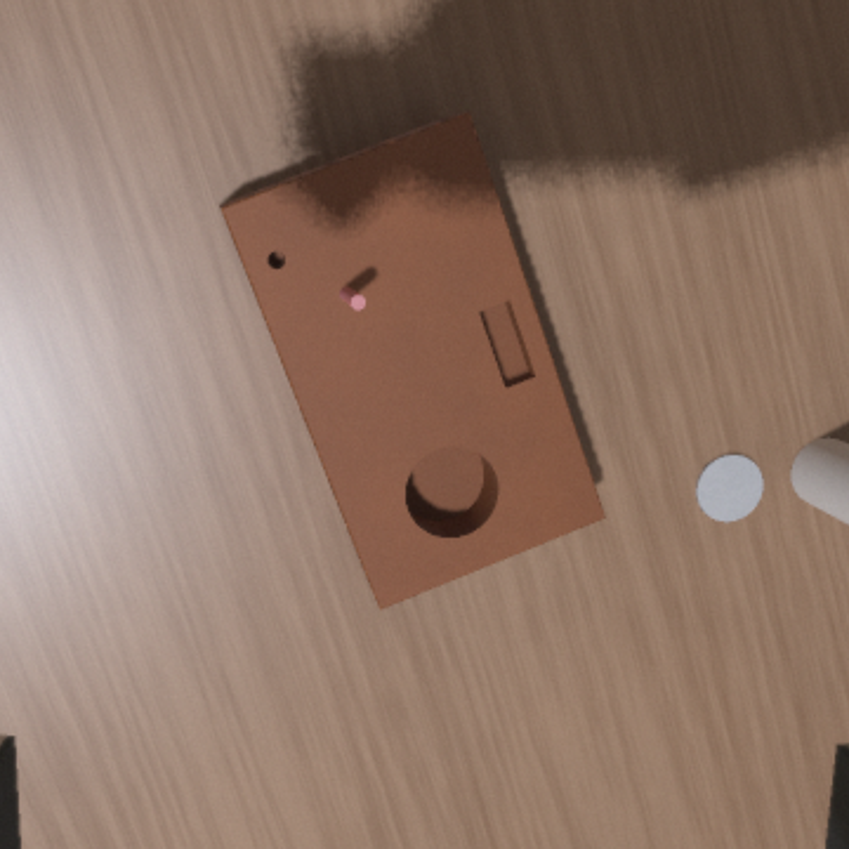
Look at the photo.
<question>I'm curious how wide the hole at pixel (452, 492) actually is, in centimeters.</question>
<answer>Roughly 3.1 centimetres</answer>
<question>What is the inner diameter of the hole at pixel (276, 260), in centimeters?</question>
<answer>Roughly 0.6 centimetres</answer>
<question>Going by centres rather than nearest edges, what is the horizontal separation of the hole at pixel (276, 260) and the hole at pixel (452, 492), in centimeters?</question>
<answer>Roughly 9.5 centimetres</answer>
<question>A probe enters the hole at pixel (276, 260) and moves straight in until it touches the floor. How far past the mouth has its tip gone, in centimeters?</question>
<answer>Roughly 1.1 centimetres</answer>
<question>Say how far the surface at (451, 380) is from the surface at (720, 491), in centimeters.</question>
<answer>Roughly 12.0 centimetres</answer>
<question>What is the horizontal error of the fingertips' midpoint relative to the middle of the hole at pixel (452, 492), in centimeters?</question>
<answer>Roughly 6.9 centimetres</answer>
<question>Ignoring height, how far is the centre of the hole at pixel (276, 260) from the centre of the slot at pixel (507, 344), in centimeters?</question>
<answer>Roughly 7.9 centimetres</answer>
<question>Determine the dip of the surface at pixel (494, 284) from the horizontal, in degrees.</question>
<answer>Roughly 0°</answer>
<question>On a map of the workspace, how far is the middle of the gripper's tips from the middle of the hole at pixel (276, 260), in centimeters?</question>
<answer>Roughly 4.0 centimetres</answer>
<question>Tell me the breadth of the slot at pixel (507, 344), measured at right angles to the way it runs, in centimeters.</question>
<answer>Roughly 1.1 centimetres</answer>
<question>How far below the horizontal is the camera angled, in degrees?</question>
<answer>Roughly 73°</answer>
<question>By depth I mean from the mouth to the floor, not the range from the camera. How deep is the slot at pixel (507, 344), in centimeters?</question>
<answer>Roughly 0.8 centimetres</answer>
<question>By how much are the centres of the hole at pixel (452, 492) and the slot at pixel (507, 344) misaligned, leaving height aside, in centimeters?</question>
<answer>Roughly 5.1 centimetres</answer>
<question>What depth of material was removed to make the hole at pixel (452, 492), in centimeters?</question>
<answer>Roughly 2.0 centimetres</answer>
